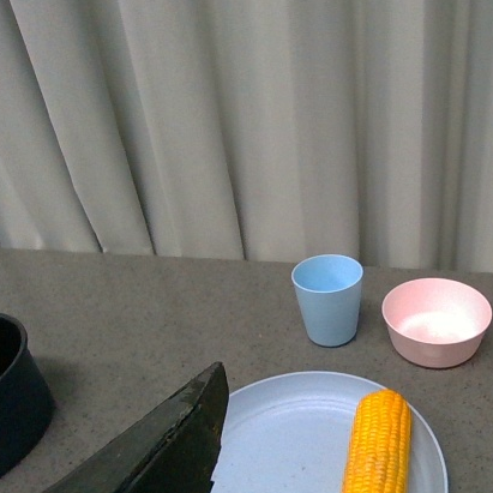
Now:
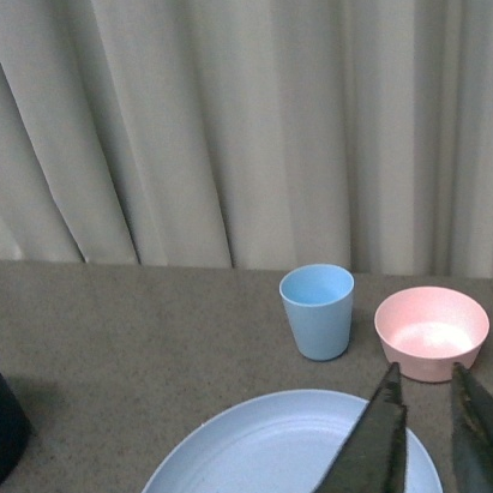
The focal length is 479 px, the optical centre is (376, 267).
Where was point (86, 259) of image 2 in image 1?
[104, 249]
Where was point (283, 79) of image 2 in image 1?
[298, 78]
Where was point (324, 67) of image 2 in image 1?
[337, 67]
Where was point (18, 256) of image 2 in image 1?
[39, 245]
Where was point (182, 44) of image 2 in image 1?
[202, 44]
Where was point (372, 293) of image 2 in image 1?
[379, 285]
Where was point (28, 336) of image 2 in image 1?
[50, 320]
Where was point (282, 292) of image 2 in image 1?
[294, 279]
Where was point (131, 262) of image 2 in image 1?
[147, 252]
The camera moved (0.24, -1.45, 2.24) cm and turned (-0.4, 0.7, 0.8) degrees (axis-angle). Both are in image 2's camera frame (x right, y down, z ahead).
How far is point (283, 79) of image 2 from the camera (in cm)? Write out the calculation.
Match in image 1: (298, 78)
Lens distortion: small
Without the rotation = (298, 78) rotated by (0.4, -0.7, -0.8) degrees = (289, 75)
Shift in x = 289 − 283 = 6 px, too small to triangulate
Estimated depth ≈ 53.8 cm
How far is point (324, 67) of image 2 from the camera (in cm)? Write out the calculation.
Match in image 1: (337, 67)
Lens distortion: small
Without the rotation = (337, 67) rotated by (0.4, -0.7, -0.8) degrees = (328, 63)
Shift in x = 328 − 324 = 4 px, too small to triangulate
Estimated depth ≈ 54.2 cm
